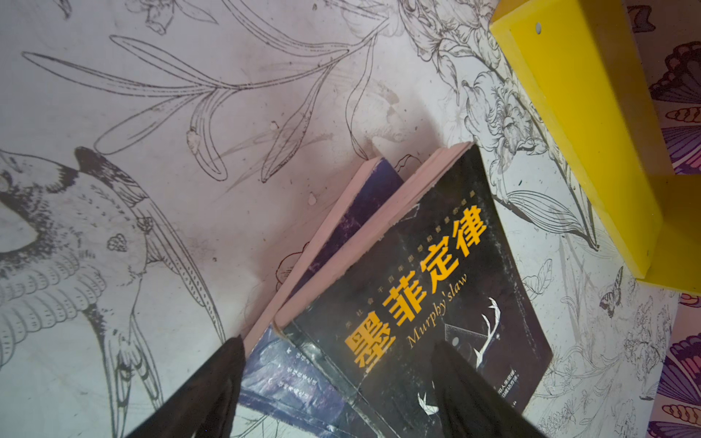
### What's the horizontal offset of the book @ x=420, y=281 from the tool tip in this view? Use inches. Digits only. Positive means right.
2.0

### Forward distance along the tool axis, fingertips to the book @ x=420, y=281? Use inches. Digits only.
2.1

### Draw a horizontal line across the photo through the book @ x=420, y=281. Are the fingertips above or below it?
below

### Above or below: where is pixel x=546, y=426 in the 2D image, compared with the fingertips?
below

